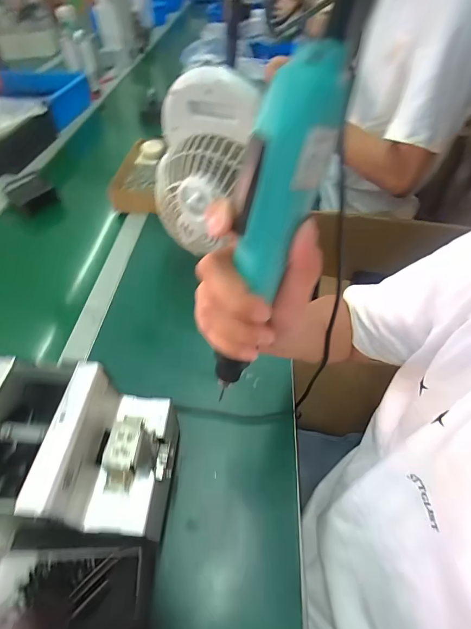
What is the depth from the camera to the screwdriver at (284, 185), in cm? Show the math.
Edges: (335, 39), (251, 292)
Physical span across the line of sight ≈ 15.7 cm
Apparent span = sqrt((335 - 251)^2 + (292 - 39)^2) = 267 px
Focal length ≈ 330 px
Distance = focal length * physical span / apparent span = 330 * 15.7 / 267 = 19.4 cm
